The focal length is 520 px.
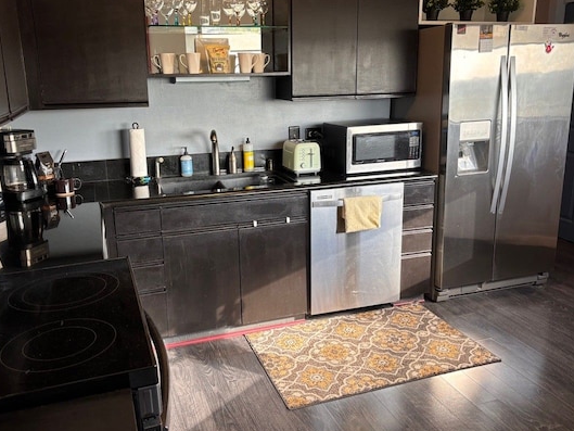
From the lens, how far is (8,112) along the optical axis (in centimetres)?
188

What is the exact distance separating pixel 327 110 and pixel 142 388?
9.81ft

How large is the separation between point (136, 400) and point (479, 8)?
3660mm

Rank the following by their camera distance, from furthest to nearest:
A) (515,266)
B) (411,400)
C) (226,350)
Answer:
(515,266)
(226,350)
(411,400)

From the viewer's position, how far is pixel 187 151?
354cm

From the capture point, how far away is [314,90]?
3.41 meters

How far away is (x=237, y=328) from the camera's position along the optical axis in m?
3.26

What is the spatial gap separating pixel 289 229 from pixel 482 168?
4.60ft

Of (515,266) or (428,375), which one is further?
(515,266)

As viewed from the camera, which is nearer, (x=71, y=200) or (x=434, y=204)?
(x=71, y=200)

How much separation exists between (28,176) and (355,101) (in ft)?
7.59

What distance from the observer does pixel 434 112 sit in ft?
11.4

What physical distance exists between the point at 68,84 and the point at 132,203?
31.2 inches

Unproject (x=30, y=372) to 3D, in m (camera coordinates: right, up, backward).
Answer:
(-0.57, -0.35, -1.14)

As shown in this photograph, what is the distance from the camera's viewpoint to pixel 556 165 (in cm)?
373

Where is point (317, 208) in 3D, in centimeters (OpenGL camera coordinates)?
(19, 4, -322)

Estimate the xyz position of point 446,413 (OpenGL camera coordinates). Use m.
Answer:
(0.75, -0.93, -2.49)

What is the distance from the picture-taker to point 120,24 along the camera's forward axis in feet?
9.62

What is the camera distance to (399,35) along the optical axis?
3.50 metres

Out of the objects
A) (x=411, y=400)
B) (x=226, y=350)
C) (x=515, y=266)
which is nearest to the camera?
(x=411, y=400)

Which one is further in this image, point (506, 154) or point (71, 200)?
point (506, 154)

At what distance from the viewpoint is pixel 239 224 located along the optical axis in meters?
3.09

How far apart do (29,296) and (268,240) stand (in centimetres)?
176
